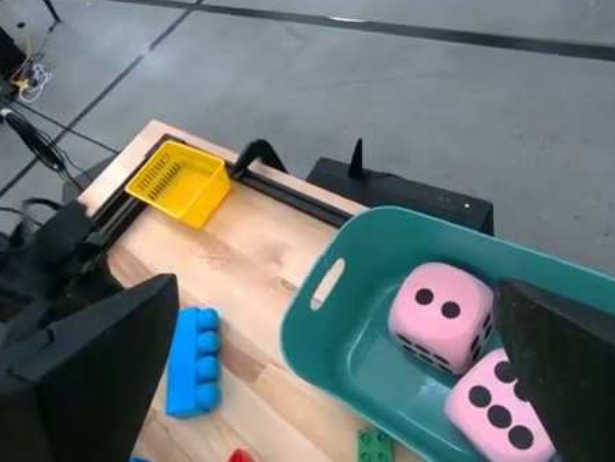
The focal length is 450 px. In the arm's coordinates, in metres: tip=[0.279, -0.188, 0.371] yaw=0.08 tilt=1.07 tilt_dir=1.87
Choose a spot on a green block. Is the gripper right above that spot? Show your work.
Green block: pixel (373, 442)
Going straight down, the gripper lands: below the image
Error right in the image: about -0.074 m
Error up in the image: about 0.040 m
Image right, in the arm's axes = (cos(yaw), sin(yaw)) = (cos(0.08), sin(0.08)) = (0.997, 0.080)
Image up, in the arm's axes = (-sin(yaw), cos(yaw)) = (-0.080, 0.997)
Move = error right * image right + error up * image up = -0.074 * (0.997, 0.080) + 0.040 * (-0.080, 0.997) = (-0.077, 0.034) m
Target = tip + move = (0.279, -0.188) + (-0.077, 0.034) = (0.202, -0.154) m
Distance to move = sqrt((-0.077)^2 + 0.034^2) = 0.084 m
Lined up (within 0.02 m)? 0.084 >= 0.02, so no
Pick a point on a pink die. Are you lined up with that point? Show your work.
Pink die: pixel (440, 325)
Going straight down, the gripper lands: below the image
Error right in the image: about 0.011 m
Error up in the image: about 0.117 m
Image right, in the arm's axes = (cos(yaw), sin(yaw)) = (cos(0.08), sin(0.08)) = (0.997, 0.080)
Image up, in the arm's axes = (-sin(yaw), cos(yaw)) = (-0.080, 0.997)
Move = error right * image right + error up * image up = 0.011 * (0.997, 0.080) + 0.117 * (-0.080, 0.997) = (0.002, 0.118) m
Target = tip + move = (0.279, -0.188) + (0.002, 0.118) = (0.281, -0.070) m
Distance to move = sqrt(0.002^2 + 0.118^2) = 0.118 m
Lined up (within 0.02 m)? 0.118 >= 0.02, so no
